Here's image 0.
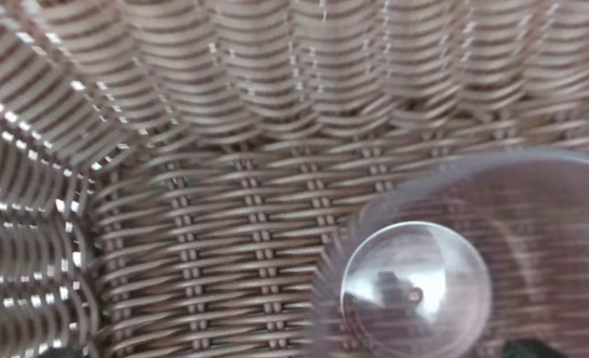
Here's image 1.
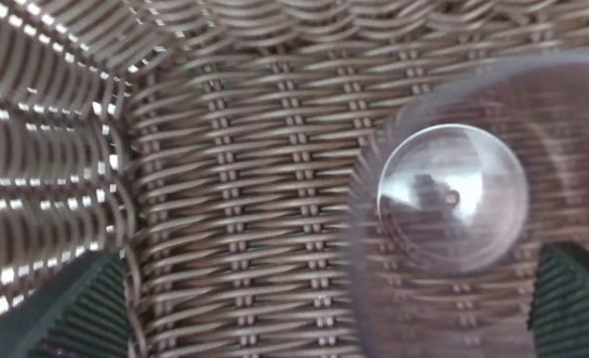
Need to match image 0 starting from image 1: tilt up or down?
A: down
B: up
B
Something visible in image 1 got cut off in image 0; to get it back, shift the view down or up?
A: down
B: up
A
